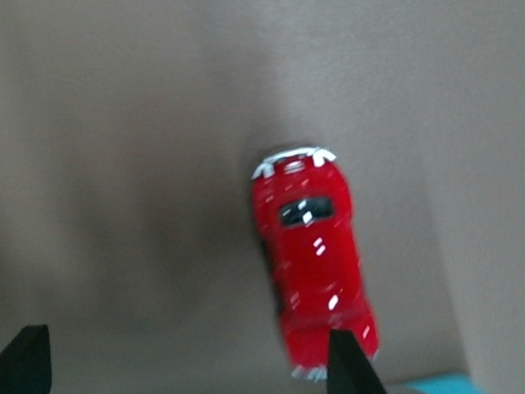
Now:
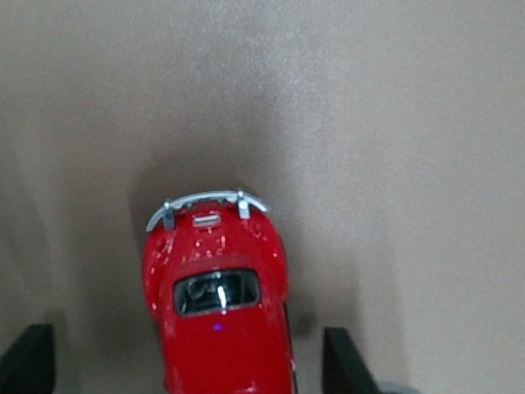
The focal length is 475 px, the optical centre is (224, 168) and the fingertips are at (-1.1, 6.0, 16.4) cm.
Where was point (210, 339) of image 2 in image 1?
[301, 244]
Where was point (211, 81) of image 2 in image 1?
[288, 73]
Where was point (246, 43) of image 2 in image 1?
[311, 44]
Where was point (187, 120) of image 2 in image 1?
[273, 102]
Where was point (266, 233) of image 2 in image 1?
[335, 175]
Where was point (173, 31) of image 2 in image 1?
[260, 40]
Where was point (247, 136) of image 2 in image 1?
[317, 109]
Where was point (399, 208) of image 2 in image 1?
[430, 152]
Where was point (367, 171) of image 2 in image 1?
[405, 127]
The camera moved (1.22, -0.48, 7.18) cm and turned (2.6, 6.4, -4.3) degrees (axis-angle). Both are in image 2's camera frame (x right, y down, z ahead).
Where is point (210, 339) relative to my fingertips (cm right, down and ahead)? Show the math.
Match in image 1: (301, 244)
Lens distortion: small
Corrected for the turn = (301, 244) rotated by (-2.6, -6.4, 4.3) degrees = (241, 269)
Parallax in y = 269 − 339 = -70 px
Pixels from centre = 269 − 168 = 101 px
Depth = (focal length × move down − pixels from centre × move ahead) ÷ parallax = (475 × (-0.48) − 101 × 7.18) ÷ (-70) = (-228 − 725.18) ÷ (-70) = -953.18 ÷ (-70) = 13.6 cm
Right of the camera = (x − centre x) × depth ÷ focal length = (210 − 224) × 13.6 ÷ 475 = -0.4 cm
Down from the camera = (y − centre y) × depth ÷ focal length = (339 − 168) × 13.6 ÷ 475 = 4.9 cm
Offset = (right, down, depth) − fingertips = (-0.4, 4.9, 13.6) − (-1.1, 6.0, 16.4) = (0.7, -1.1, -2.8) cm
Would the fingertips close on that exact spot? maybe
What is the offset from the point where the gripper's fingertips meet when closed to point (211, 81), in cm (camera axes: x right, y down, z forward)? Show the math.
Match in image 1: (288, 73)
Lens distortion: small
Corrected for the turn = (288, 73) rotated by (-2.6, -6.4, 4.3) degrees = (240, 99)
Parallax in x = 240 − 211 = 29 px
Pixels from centre = 240 − 224 = 16 px
Depth = (focal length × move right − pixels from centre × move ahead) ÷ parallax = (475 × 1.22 − 16 × 7.18) ÷ 29 = (579.5 − 114.88) ÷ 29 = 464.62 ÷ 29 = 16.0 cm
Right of the camera = (x − centre x) × depth ÷ focal length = (211 − 224) × 16.0 ÷ 475 = -0.4 cm
Down from the camera = (y − centre y) × depth ÷ focal length = (81 − 168) × 16.0 ÷ 475 = -2.9 cm
Offset = (right, down, depth) − fingertips = (-0.4, -2.9, 16.0) − (-1.1, 6.0, 16.4) = (0.7, -8.9, -0.4) cm
Would the fingertips close on that exact spot? no
